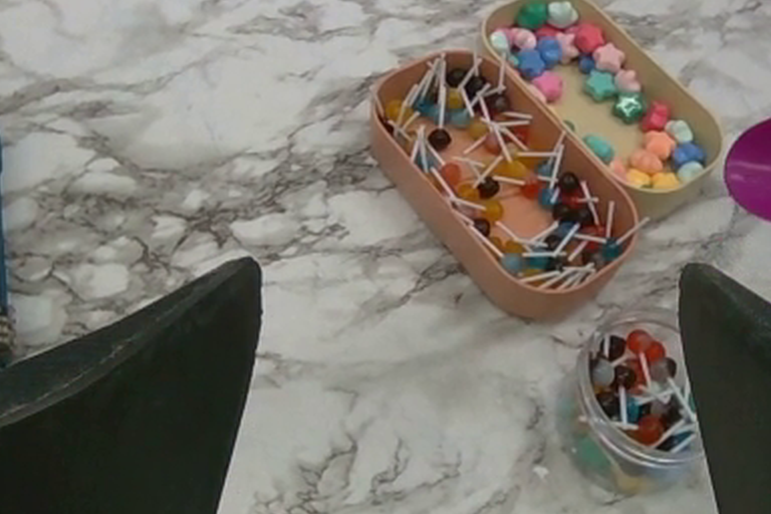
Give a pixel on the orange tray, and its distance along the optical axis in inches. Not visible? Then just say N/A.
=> <422, 199>, 19.1 inches
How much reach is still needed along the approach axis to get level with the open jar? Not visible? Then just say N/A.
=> 3.7 inches
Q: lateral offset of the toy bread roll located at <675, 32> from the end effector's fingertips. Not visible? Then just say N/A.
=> N/A
